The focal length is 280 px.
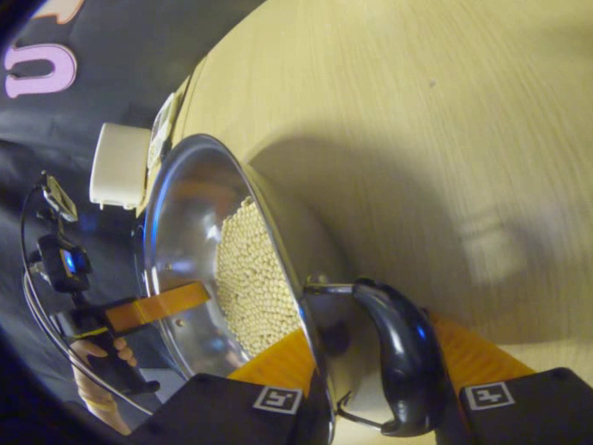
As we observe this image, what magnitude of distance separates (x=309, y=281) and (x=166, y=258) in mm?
267

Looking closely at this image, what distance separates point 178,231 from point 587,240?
365 mm

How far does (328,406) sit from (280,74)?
0.30 metres

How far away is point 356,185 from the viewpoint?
18.0cm

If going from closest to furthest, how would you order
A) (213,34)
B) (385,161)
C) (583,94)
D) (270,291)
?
1. (583,94)
2. (385,161)
3. (270,291)
4. (213,34)

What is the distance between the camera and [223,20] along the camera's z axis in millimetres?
344

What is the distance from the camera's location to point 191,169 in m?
0.25

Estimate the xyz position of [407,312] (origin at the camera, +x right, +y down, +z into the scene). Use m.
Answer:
(0.038, 0.038, 0.089)

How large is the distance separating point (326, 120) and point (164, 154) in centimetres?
44.1

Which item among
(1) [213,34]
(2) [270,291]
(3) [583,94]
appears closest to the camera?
(3) [583,94]

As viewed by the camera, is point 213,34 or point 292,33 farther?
point 213,34

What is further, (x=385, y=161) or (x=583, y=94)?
(x=385, y=161)

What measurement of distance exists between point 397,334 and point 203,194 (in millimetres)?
249

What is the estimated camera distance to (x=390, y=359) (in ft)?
0.28

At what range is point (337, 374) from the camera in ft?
0.34

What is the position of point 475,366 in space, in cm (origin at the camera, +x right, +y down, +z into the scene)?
(5.9, 6.3, 7.2)

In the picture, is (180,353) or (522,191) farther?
(180,353)

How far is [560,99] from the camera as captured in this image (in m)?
0.08

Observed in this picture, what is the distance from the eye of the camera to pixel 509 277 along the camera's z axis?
4.23 inches

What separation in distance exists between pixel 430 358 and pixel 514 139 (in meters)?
0.13

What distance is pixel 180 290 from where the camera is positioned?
29.9 cm

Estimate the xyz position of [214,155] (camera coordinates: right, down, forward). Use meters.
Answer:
(-0.070, -0.059, 0.214)

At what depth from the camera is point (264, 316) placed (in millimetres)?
250
